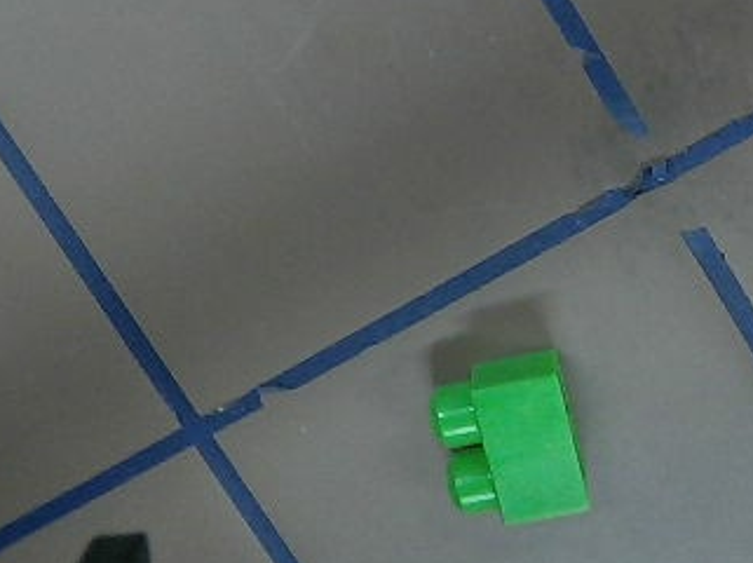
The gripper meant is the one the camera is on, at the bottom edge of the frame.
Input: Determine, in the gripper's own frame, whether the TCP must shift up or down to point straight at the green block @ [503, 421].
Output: down
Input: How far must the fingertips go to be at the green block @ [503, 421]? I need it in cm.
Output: 29.8
